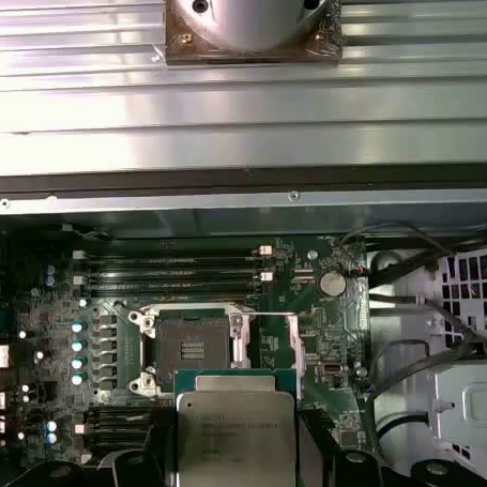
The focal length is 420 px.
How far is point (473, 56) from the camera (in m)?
0.37
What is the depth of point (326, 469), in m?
0.11
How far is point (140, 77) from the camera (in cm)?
38.6
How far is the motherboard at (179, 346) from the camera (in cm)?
33.3
